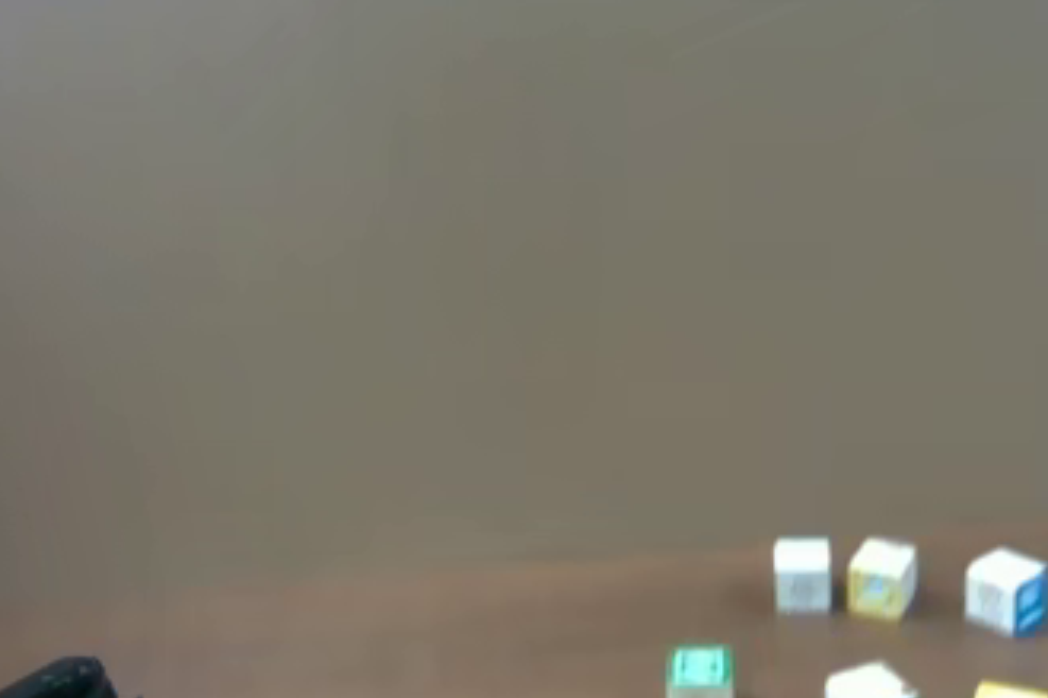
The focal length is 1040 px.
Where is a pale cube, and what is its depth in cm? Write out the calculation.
Location: (1004, 588)
Edge pixels: (1008, 549), (1008, 635)
Size in pixels = 635 − 549 = 86 px
Real size ≈ 4.5 cm
Depth = focal length × real size / size in pixels = 1040 × 4.5 / 86 = 54.4 cm
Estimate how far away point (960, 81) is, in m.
0.60
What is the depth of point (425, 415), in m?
0.64
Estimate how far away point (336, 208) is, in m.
0.60
